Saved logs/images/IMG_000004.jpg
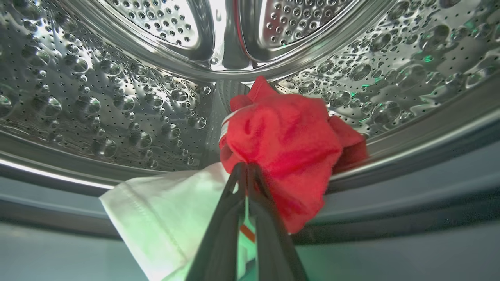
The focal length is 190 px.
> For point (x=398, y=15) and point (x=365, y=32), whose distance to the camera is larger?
Point (x=365, y=32)
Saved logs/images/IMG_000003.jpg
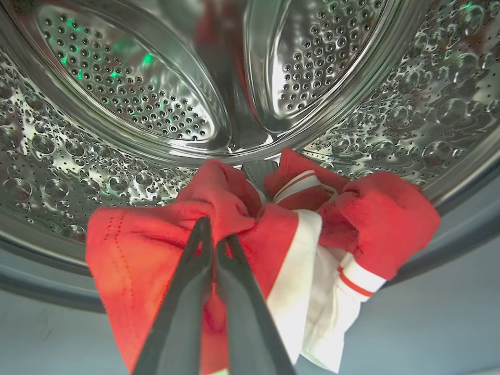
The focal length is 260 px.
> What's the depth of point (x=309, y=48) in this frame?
13.2 in
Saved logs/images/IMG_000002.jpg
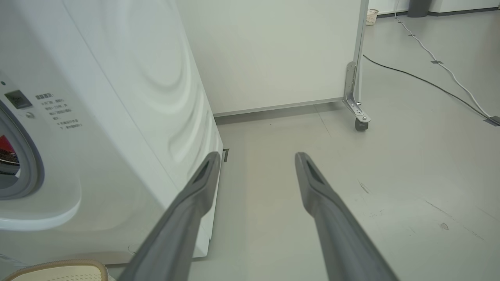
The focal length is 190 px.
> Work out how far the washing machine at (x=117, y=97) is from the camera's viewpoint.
9.7 in
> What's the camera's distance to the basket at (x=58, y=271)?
15.6 in
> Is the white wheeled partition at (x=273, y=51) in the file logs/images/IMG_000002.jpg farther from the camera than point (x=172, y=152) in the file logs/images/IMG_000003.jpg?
Yes
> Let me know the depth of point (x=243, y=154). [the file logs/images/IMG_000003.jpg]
16.6 in
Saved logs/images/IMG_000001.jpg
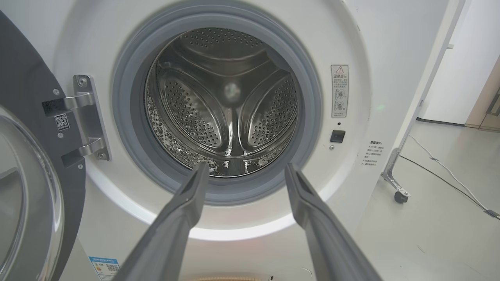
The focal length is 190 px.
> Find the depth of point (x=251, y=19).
9.4 in
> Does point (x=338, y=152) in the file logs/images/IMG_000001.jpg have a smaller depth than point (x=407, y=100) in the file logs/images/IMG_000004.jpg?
No
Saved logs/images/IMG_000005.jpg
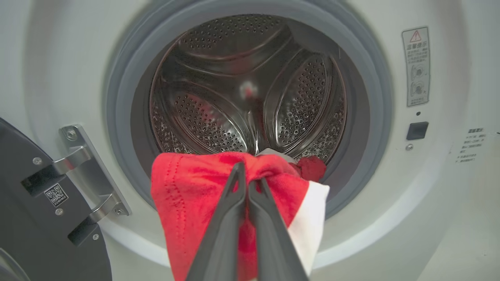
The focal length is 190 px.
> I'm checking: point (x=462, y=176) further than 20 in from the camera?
No
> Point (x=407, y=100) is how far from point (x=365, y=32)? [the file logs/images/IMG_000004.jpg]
4.9 in
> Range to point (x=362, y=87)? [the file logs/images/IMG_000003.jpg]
13.3 in
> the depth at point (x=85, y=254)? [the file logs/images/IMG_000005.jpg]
7.9 in
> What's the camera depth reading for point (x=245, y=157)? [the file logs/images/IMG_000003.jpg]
16.5 in
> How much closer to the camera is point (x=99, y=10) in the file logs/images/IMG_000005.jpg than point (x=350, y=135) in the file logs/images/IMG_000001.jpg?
6.1 in
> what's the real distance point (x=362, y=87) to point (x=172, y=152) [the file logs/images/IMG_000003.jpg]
11.0 in
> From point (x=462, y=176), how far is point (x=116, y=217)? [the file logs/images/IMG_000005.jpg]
18.0 in
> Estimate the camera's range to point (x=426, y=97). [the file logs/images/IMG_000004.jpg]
7.9 in
